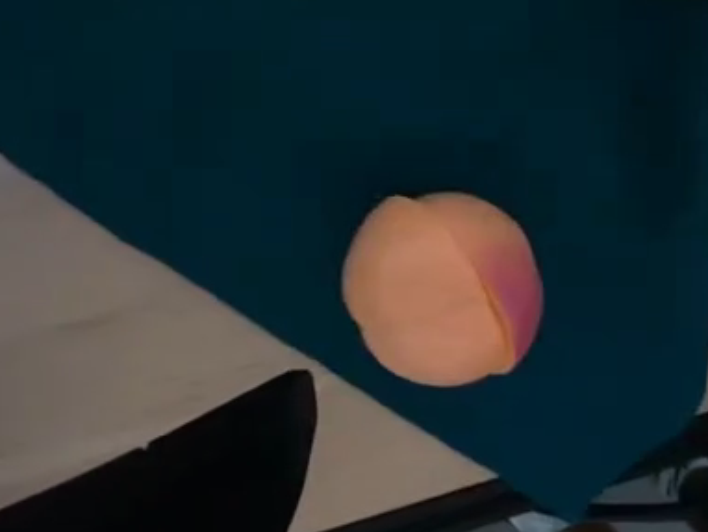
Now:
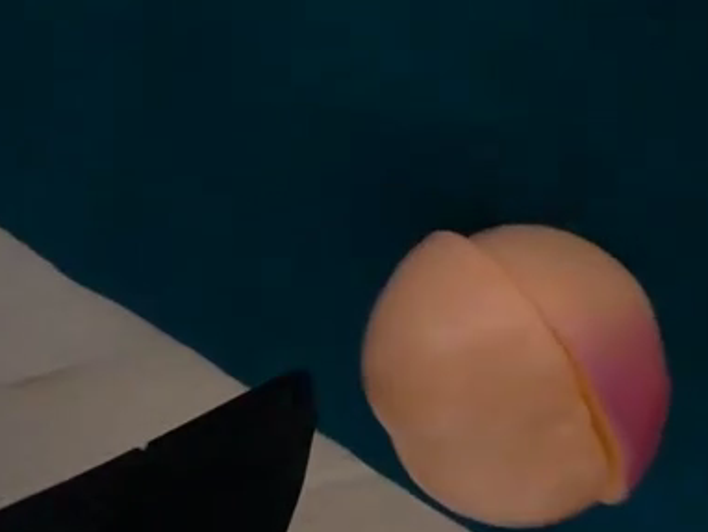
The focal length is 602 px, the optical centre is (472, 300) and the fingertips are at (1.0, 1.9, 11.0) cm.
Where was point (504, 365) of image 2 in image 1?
[433, 271]
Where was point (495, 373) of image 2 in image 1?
[428, 275]
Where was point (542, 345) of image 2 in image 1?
[457, 261]
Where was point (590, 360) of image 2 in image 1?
[488, 269]
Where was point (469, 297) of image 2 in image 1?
[412, 233]
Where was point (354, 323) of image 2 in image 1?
[335, 260]
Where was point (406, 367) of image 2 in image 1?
[376, 273]
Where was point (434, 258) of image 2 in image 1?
[390, 211]
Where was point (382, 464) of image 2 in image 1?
[349, 370]
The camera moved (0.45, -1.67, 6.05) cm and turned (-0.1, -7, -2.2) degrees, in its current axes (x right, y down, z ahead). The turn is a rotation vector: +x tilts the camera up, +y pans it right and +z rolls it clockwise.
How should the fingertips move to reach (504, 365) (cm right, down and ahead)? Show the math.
Same point in image 1: (433, 271)
Lens distortion: small
With the camera's turn undone = (433, 271) rotated by (0.1, 7, 2.2) degrees = (508, 270)
Disparity in y = 270 - 365 = -95 px
Pixels from centre = 270 - 300 = -30 px
Depth = (focal length × move down - pixels from centre × move ahead) / disparity = (602 × (-1.67) - (-30) × 6.05) / (-95) = (-1005.34 - (-181.5)) / (-95) = -823.84 / (-95) = 8.7 cm
Right of the camera = (x - centre x) × depth / focal length = (504 - 472) × 8.7 / 602 = 0.5 cm
Down from the camera = (y - centre y) × depth / focal length = (365 - 300) × 8.7 / 602 = 0.9 cm
From the fingertips = (right, down, depth) - fingertips = (0.5, 0.9, 8.7) - (1.0, 1.9, 11.0) = (-0.5, -1.0, -2.3) cm
Is that point where the fingertips would close? maybe
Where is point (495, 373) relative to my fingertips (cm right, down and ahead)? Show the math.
Same point in image 1: (428, 275)
Lens distortion: small
With the camera's turn undone = (428, 275) rotated by (0.1, 7, 2.2) degrees = (503, 274)
Disparity in y = 274 - 373 = -99 px
Pixels from centre = 274 - 300 = -26 px
Depth = (focal length × move down - pixels from centre × move ahead) / disparity = (602 × (-1.67) - (-26) × 6.05) / (-99) = (-1005.34 - (-157.3)) / (-99) = -848.04 / (-99) = 8.6 cm
Right of the camera = (x - centre x) × depth / focal length = (495 - 472) × 8.6 / 602 = 0.3 cm
Down from the camera = (y - centre y) × depth / focal length = (373 - 300) × 8.6 / 602 = 1.0 cm
From the fingertips = (right, down, depth) - fingertips = (0.3, 1.0, 8.6) - (1.0, 1.9, 11.0) = (-0.7, -0.9, -2.4) cm
Is that point where the fingertips would close? maybe
